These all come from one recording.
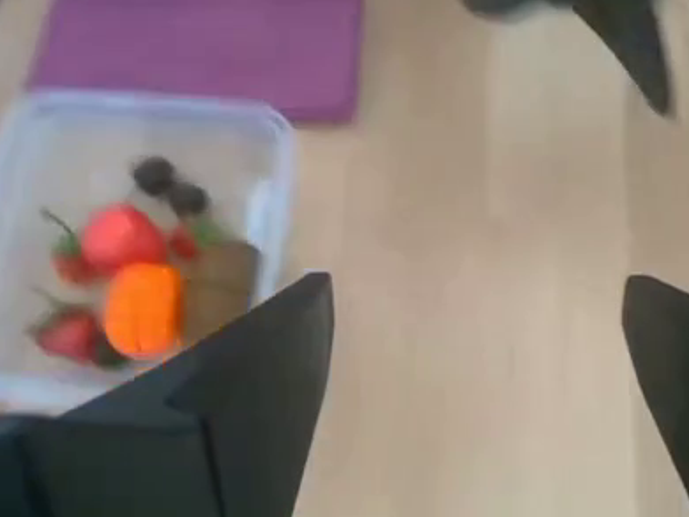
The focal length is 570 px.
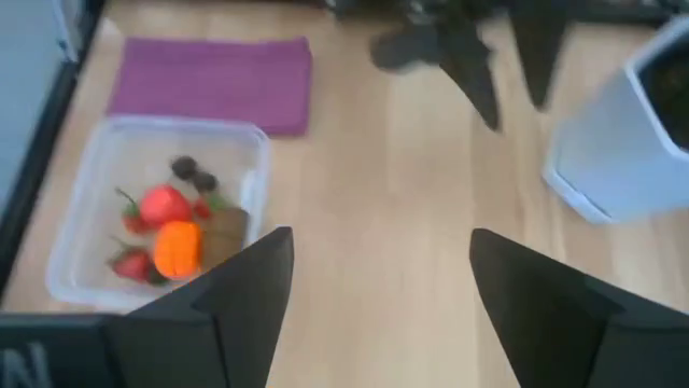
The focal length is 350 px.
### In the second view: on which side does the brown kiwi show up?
left

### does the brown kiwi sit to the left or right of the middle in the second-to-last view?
left

